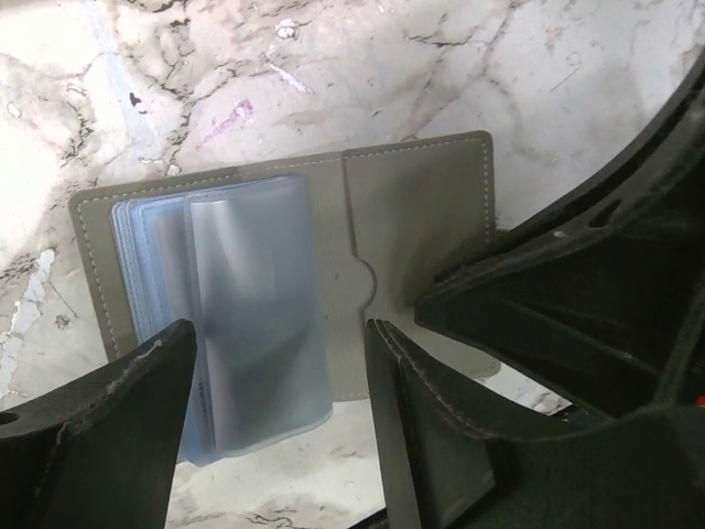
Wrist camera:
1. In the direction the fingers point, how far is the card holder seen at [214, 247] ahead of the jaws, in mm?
Around 24 mm forward.
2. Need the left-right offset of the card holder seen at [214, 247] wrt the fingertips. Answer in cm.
Looks like 2.2 cm left.
